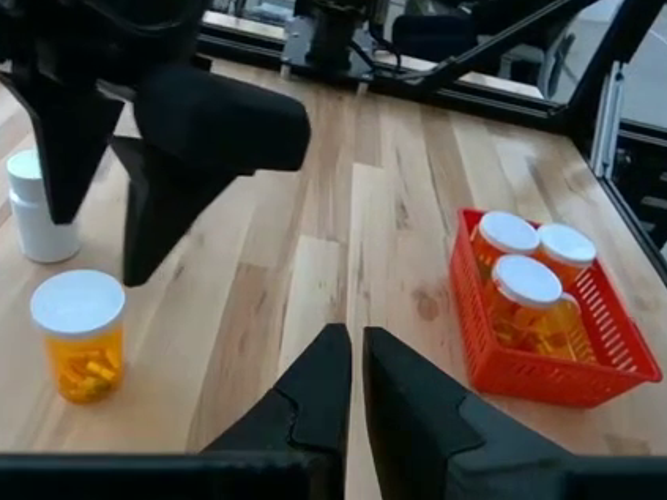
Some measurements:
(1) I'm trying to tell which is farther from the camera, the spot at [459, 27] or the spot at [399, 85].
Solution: the spot at [459, 27]
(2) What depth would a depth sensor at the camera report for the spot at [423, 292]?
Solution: approximately 41.9 cm
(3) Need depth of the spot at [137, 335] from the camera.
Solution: approximately 32.6 cm
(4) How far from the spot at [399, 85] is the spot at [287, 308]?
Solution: approximately 45.1 cm
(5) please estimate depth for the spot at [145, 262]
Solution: approximately 22.7 cm
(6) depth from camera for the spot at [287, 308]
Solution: approximately 37.3 cm
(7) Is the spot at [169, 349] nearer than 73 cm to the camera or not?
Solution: yes
